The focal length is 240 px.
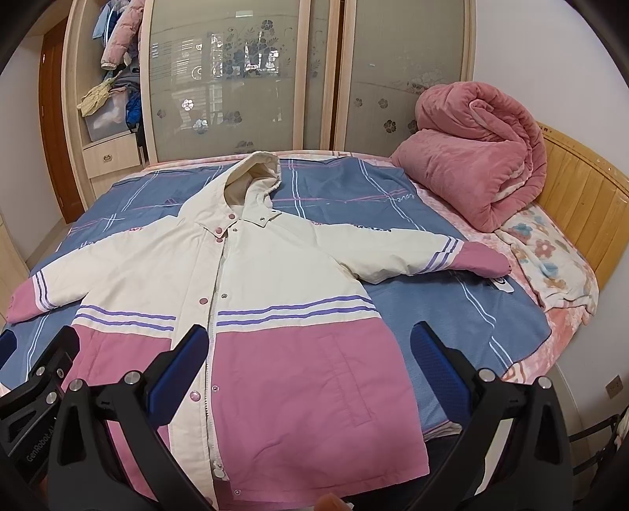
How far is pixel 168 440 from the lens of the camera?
0.626 feet

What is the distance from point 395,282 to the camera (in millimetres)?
427

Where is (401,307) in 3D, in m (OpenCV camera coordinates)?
(0.152, 0.086, 0.381)

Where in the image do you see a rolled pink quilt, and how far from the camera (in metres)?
[472, 157], 0.605 metres

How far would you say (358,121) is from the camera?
1.07m

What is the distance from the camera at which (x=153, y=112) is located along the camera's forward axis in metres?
0.81

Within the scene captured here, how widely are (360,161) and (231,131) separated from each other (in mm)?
621

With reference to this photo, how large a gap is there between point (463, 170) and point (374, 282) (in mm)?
533

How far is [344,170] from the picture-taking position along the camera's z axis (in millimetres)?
883

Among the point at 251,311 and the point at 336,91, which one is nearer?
the point at 251,311

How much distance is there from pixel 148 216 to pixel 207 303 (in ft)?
1.23

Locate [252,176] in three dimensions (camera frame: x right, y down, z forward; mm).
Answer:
(-176, -243, 690)

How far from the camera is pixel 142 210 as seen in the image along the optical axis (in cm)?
57.0

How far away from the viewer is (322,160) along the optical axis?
978 mm

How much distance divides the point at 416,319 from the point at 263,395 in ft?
0.87

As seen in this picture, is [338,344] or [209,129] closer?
[338,344]

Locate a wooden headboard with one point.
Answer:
[582,189]

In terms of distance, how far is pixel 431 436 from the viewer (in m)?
0.23

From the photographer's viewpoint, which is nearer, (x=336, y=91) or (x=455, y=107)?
(x=455, y=107)
